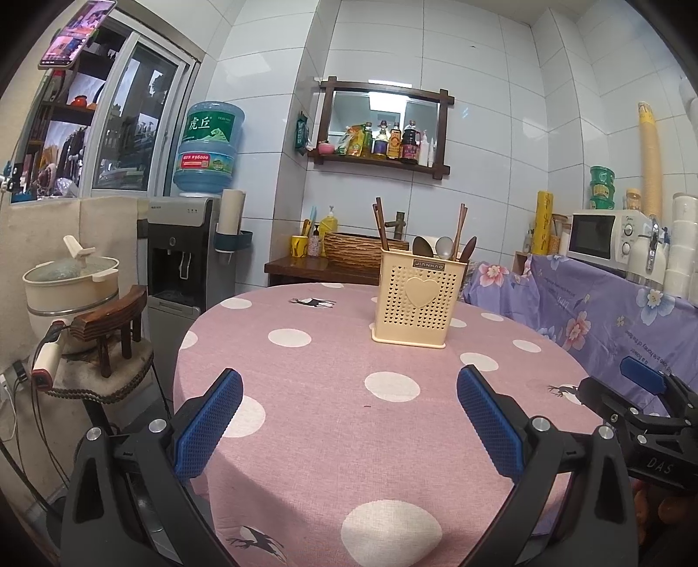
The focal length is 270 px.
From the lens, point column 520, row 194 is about 129.1 centimetres away.
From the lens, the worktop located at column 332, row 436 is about 22.4 centimetres away.
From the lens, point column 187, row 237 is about 83.4 centimetres away.
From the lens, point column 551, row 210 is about 108.9 centimetres away.
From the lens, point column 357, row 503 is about 15.2 centimetres away.
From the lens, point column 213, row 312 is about 47.2 centimetres away.
